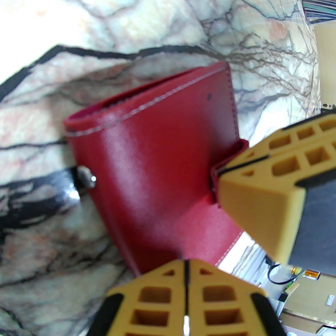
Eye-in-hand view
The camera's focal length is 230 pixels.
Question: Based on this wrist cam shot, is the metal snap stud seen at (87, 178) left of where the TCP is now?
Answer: yes

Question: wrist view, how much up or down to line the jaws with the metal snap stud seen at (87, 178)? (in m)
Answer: up 0.052 meters

